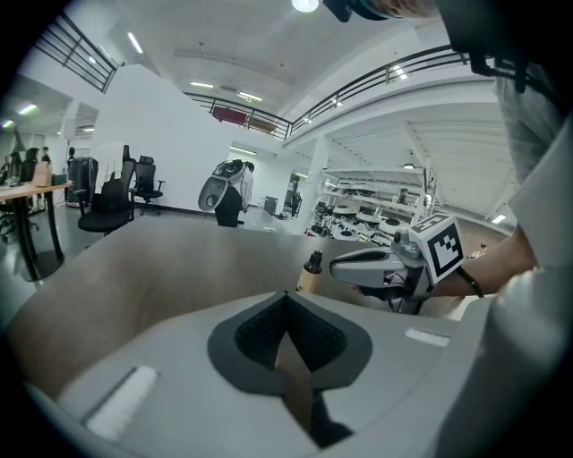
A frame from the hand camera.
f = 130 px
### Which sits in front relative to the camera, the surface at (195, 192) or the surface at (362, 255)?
The surface at (362, 255).

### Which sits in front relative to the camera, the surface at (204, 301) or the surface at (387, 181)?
The surface at (204, 301).

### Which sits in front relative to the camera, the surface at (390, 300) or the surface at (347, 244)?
The surface at (390, 300).

